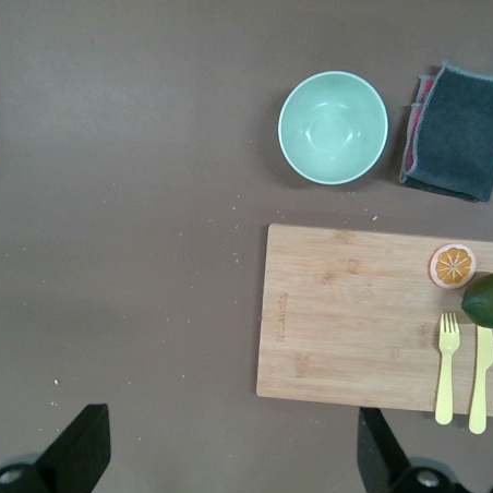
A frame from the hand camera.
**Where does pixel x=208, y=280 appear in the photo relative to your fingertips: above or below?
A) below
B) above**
B) above

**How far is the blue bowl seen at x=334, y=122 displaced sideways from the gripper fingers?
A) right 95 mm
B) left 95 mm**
A) right 95 mm

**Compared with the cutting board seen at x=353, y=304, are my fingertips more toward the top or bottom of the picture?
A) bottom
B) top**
A) bottom

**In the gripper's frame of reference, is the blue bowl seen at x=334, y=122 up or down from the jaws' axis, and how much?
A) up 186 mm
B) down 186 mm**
A) up 186 mm

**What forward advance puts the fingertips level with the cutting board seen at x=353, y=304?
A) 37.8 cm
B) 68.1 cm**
A) 37.8 cm

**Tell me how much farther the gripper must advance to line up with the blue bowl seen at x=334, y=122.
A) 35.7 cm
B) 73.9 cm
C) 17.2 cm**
A) 35.7 cm

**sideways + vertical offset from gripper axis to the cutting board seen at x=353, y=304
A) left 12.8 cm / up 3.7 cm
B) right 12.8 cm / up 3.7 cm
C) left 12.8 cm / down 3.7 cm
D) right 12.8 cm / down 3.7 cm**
D) right 12.8 cm / down 3.7 cm

